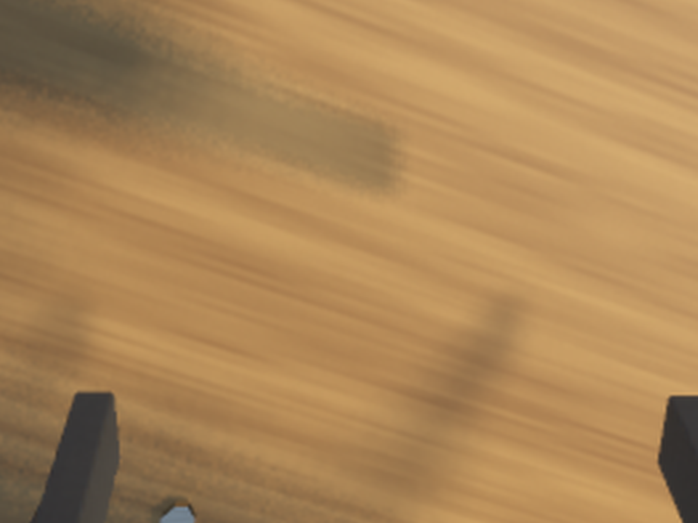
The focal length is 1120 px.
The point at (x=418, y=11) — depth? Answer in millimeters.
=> Around 186 millimeters.
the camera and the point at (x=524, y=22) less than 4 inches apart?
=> Nope
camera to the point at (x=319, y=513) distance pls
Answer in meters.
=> About 0.227 meters from the camera.
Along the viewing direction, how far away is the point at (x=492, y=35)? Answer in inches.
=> Its depth is about 7.4 inches.
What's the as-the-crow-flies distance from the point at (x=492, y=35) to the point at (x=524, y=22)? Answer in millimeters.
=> Roughly 6 millimeters in a straight line.
